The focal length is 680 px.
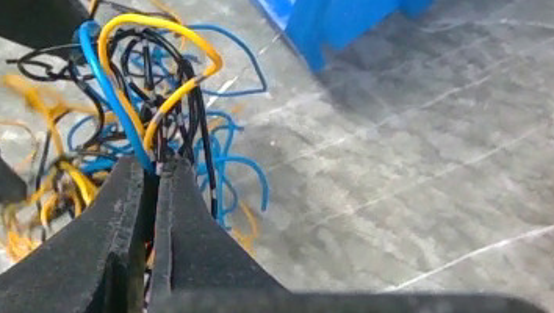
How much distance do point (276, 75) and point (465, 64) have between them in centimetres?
9.6

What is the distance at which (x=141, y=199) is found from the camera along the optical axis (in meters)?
0.113

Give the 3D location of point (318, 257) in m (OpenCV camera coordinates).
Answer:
(0.019, 0.048, 0.343)

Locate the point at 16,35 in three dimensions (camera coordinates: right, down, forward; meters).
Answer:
(-0.097, -0.045, 0.239)

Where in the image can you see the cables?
(144,75)

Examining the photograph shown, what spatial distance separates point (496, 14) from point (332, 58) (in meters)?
0.084

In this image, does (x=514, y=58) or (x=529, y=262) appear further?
(x=514, y=58)

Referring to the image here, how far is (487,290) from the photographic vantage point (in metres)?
0.322

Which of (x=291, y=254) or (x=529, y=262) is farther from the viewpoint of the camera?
(x=291, y=254)

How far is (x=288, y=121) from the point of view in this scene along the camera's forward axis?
1.193 feet

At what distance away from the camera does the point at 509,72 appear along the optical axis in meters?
0.343

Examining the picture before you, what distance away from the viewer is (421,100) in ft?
1.150

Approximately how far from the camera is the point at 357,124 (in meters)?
0.355

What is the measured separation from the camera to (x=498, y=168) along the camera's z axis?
334mm

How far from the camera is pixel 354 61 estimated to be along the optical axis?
1.193 ft

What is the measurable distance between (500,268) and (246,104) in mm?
147

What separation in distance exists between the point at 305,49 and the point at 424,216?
97mm
